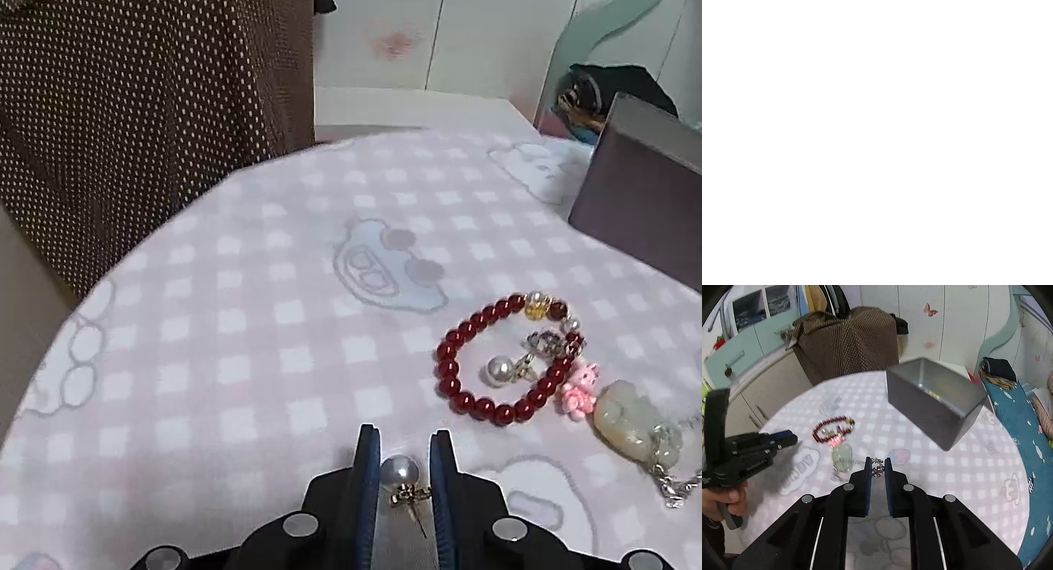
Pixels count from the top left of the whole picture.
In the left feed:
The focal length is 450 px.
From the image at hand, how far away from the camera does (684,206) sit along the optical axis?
187 mm

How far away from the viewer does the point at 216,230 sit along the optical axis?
0.22m

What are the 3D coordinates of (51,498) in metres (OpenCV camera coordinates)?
(-0.110, 0.071, 0.119)

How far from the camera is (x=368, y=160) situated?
0.28 m

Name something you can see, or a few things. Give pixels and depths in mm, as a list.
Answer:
- pearl stud earring [401,471]: 130 mm
- small pink charm [579,388]: 150 mm

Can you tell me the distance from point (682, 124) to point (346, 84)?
1.16m

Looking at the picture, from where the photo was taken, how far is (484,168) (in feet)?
0.91

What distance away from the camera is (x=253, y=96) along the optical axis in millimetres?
518

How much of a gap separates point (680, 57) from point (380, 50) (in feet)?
3.41

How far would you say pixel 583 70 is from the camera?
3.407 feet

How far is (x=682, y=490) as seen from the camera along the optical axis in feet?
0.40

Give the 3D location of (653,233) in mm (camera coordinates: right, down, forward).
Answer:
(167, -33, 207)

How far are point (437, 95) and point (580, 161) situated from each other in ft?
3.44

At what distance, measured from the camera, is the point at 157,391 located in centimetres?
15.4

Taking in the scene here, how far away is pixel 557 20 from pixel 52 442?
147.5 centimetres

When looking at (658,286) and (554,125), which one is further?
(554,125)

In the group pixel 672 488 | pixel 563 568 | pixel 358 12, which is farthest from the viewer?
pixel 358 12

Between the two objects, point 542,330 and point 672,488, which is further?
point 542,330
